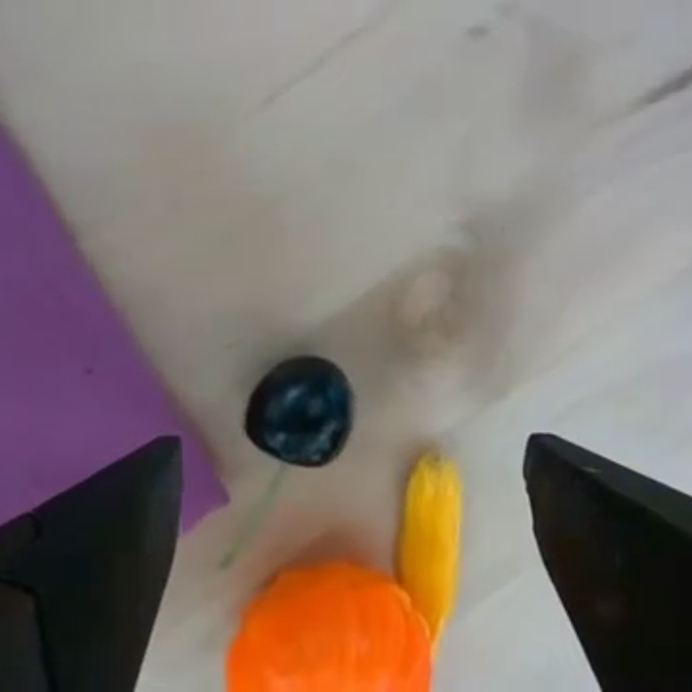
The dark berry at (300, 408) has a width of 2.4 centimetres.
